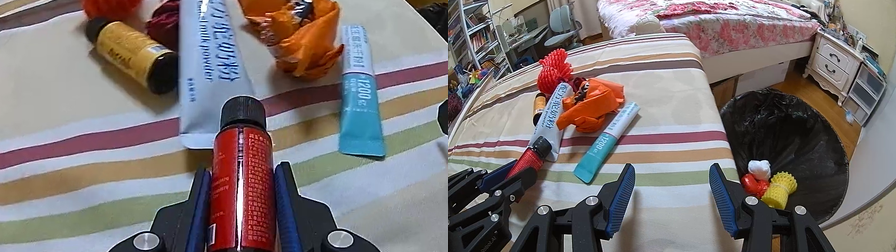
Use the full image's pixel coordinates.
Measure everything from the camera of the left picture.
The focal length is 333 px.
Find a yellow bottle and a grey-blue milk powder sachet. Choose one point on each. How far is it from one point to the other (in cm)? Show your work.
Yellow bottle: at (132, 57), depth ≈ 16.2 cm
Grey-blue milk powder sachet: at (210, 57), depth ≈ 15.8 cm
Difference in the image plane ≈ 4.1 cm
Depth difference = 16.2 - 15.8 = 0.4 cm
Distance = √(difference in the image plane² + depth difference²) = √(4.1² + 0.4²) = 4.1 cm
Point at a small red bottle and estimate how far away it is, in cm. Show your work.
Pixel: (241, 192)
Edge pixels: (210, 184), (274, 187)
Apparent size = √((274 - 210)² + (187 - 184)²) = 64 px
Actual size ≈ 2.1 cm
Distance from the camera = focal length × actual size / apparent size = 333 × 2.1 / 64 = 10.9 cm
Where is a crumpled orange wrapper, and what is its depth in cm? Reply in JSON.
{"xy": [294, 35], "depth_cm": 15.6}
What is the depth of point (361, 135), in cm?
15.1
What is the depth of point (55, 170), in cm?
13.5
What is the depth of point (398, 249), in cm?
11.6
